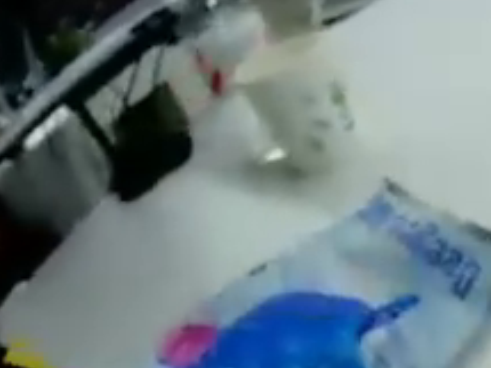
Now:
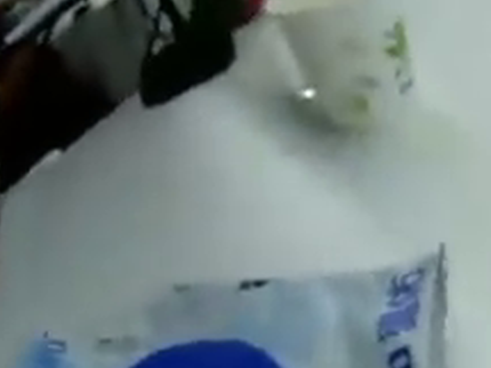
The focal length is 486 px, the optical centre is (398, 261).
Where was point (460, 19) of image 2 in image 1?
[377, 77]
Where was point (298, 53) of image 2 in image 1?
[262, 114]
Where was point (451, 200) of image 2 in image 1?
hidden
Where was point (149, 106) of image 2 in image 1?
[126, 201]
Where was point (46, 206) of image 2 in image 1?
[46, 301]
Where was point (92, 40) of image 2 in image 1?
[34, 178]
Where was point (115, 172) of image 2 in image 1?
[109, 256]
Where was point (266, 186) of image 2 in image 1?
[254, 224]
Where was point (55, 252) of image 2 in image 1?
[68, 328]
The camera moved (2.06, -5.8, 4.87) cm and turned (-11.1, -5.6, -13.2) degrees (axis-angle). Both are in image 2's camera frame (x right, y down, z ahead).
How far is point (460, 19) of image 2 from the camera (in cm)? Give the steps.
Match in image 1: (377, 77)
Lens distortion: too large to triangulate
Estimated depth ≈ 32.6 cm
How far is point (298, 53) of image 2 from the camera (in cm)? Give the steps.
Match in image 1: (262, 114)
Lens distortion: too large to triangulate
Estimated depth ≈ 21.6 cm
